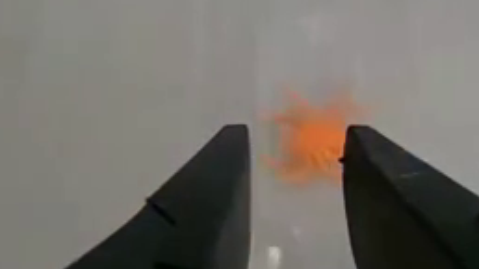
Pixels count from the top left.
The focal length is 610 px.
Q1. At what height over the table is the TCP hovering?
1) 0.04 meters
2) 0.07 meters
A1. 2

